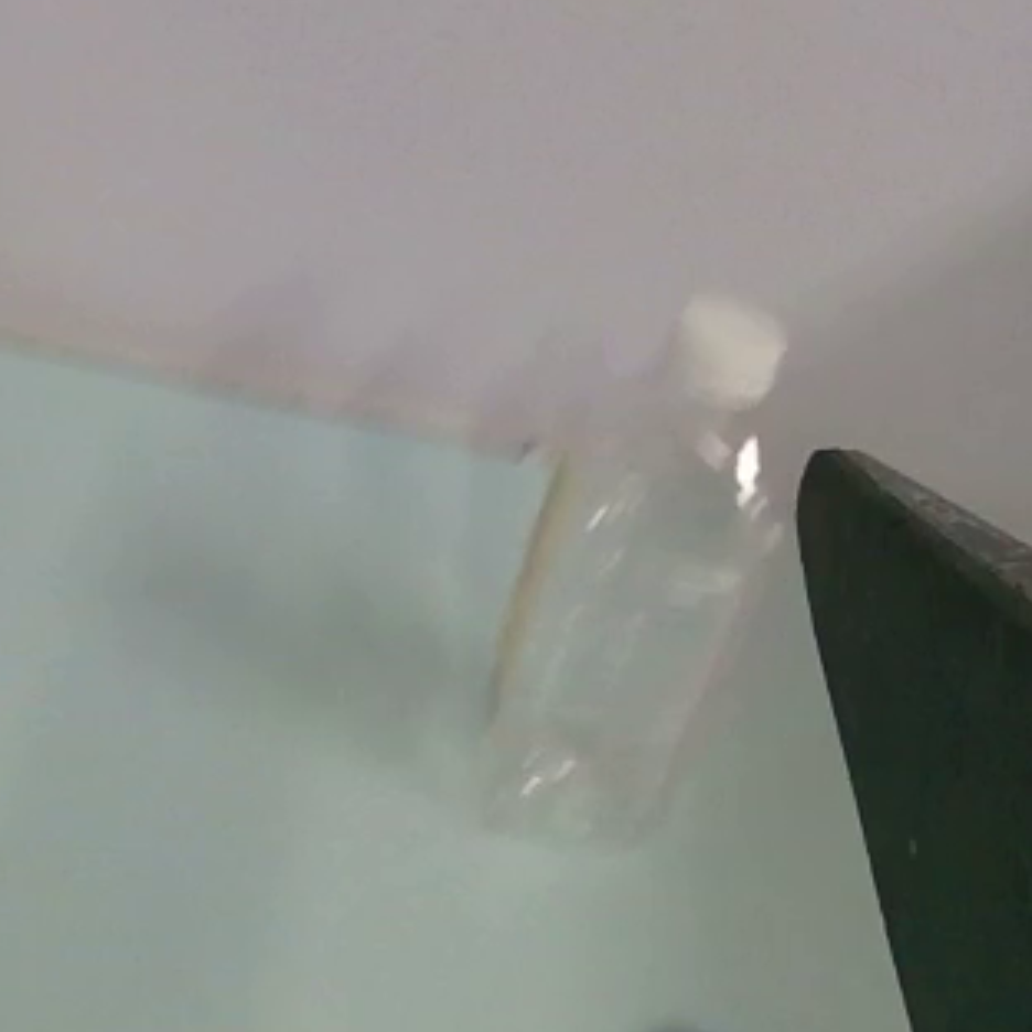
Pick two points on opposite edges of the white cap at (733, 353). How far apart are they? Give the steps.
Real size ≈ 3.7 cm
Edges: (674, 333), (775, 367)
Size in the image = √((775 - 674)² + (367 - 333)²) = 107 px
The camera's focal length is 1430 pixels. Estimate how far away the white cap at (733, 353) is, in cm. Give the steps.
Distance = focal length × real size / size in the image = 1430 × 3.7 / 107 = 49.4 cm
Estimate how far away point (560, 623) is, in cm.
53.4
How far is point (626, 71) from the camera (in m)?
0.732
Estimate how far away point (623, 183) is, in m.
0.761
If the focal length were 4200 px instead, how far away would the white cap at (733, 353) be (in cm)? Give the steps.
Distance = focal length × real size / size in the image = 4200 × 3.7 / 107 = 145.2 cm
